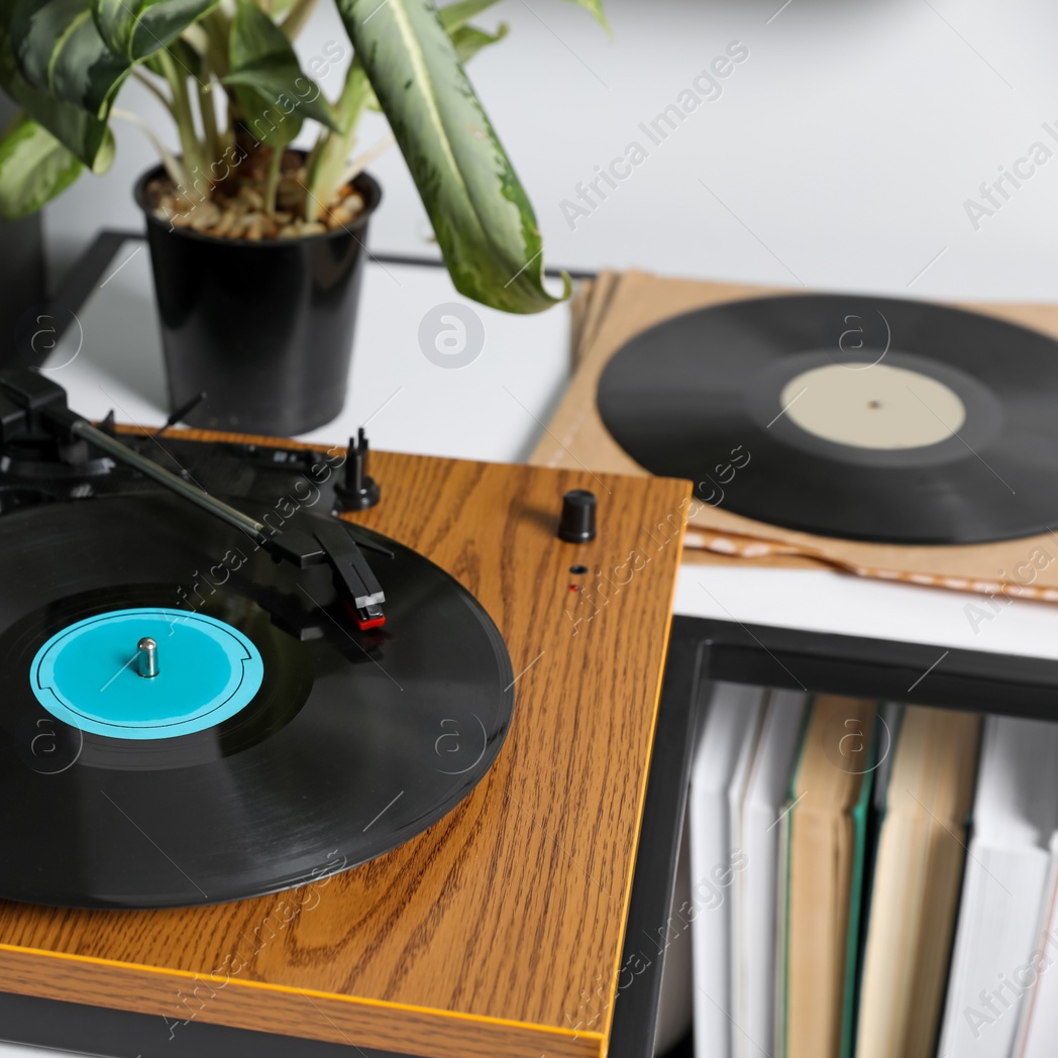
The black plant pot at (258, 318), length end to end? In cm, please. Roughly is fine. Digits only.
16

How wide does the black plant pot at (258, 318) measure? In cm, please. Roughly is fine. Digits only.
11

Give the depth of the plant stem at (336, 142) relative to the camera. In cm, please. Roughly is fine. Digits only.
115

